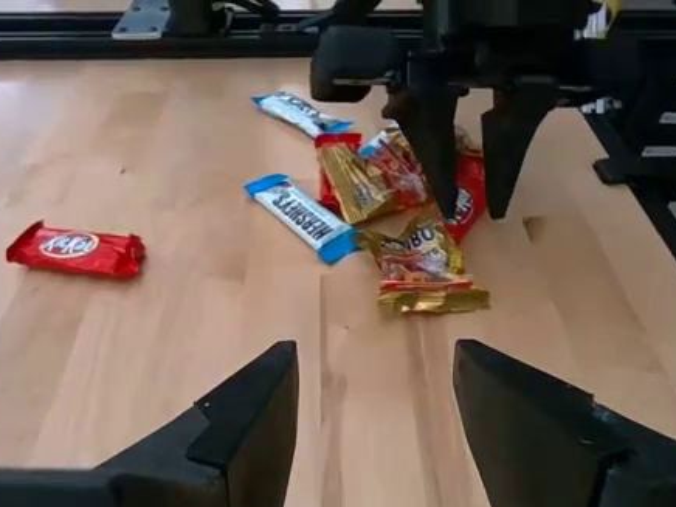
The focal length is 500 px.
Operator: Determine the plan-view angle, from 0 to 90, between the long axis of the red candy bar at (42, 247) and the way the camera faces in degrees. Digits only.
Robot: 82
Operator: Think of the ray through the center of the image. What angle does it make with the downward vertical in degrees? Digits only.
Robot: 45
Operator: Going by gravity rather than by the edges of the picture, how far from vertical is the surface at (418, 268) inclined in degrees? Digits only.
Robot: 84
